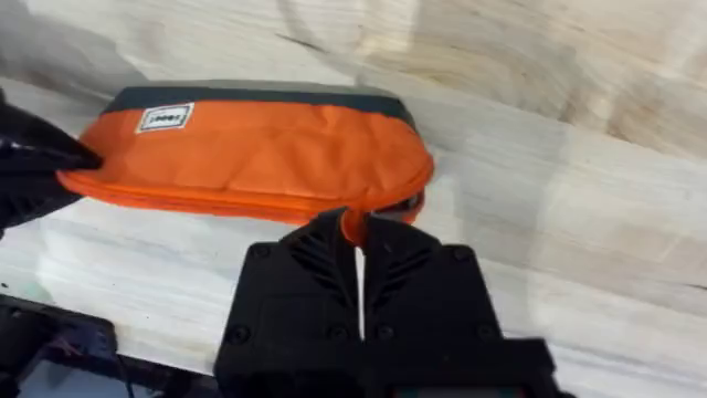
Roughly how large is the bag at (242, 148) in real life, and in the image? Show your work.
True size ~ 22.7 cm
Opposite edges: (81, 135), (433, 164)
Apparent size = sqrt((433 - 81)**2 + (164 - 135)**2) = 353 px
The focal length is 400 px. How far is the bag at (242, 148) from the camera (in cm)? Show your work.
Distance = focal length * true size / apparent size = 400 * 22.7 / 353 = 25.7 cm
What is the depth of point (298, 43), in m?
0.264
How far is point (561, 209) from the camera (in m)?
0.319
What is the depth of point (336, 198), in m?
0.224
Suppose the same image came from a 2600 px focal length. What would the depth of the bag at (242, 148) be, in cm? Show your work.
Distance = focal length * true size / apparent size = 2600 * 22.7 / 353 = 167.2 cm
